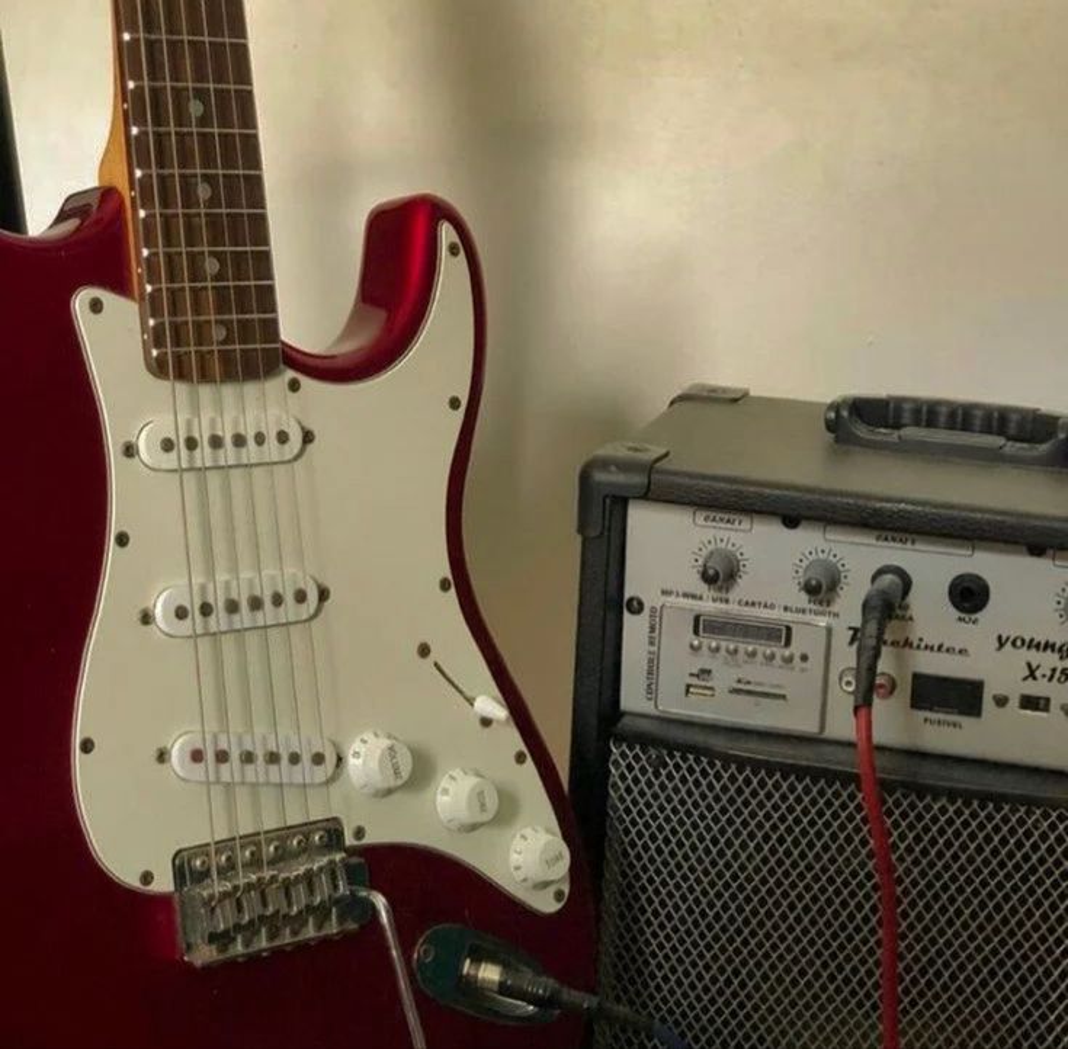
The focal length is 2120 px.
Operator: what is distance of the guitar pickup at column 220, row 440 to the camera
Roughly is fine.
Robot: around 91 cm
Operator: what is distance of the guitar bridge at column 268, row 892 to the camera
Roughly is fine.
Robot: around 93 cm
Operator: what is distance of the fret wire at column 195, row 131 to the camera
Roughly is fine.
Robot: around 91 cm
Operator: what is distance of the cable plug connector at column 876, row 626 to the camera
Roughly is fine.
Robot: around 90 cm
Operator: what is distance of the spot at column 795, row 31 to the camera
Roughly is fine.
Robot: around 112 cm
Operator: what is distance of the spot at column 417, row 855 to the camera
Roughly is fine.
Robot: around 97 cm
